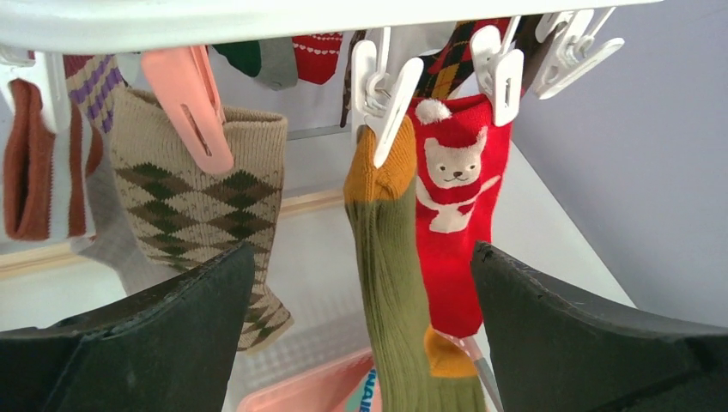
Along the approach vector, what's the offset from the TCP to the pink clip at (196,113) in millimeters? No need to be exact. Tell me briefly.
29 millimeters forward.
Based on this wrist cam shot, is the argyle sock at (198,212) left of where the TCP is now?
yes
Say whether the white clip at (562,69) is less than 100 millimeters from the pincer tips.
no
The red bear sock at (464,146) closer than 200 millimeters to the fingertips?
yes
gripper to the pink clip at (196,113): go left or go right? Answer in a sentence.
Pretty sure it's left.
Along the gripper's axis, how far is the argyle sock at (198,212) ahead of the jaws in millimeters? No need to be exact. Tell me briefly.
Something like 30 millimeters.
